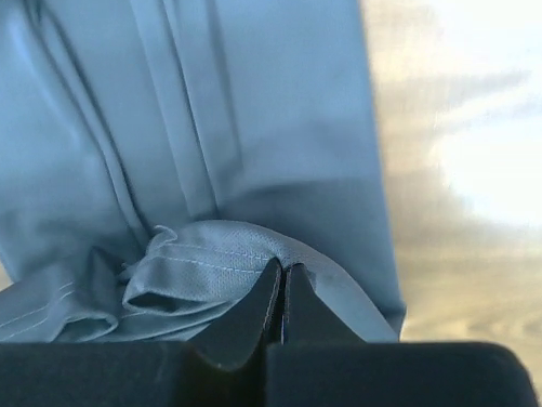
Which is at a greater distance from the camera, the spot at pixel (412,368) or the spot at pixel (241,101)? The spot at pixel (241,101).
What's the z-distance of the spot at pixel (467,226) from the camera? 209 millimeters.
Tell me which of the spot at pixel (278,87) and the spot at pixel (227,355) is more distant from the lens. The spot at pixel (278,87).
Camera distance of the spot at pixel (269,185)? 223 millimeters.
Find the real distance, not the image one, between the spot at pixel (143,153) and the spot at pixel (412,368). 219 millimeters.
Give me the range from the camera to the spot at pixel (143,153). 232 millimeters.
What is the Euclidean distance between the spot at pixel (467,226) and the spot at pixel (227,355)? 175 millimeters.
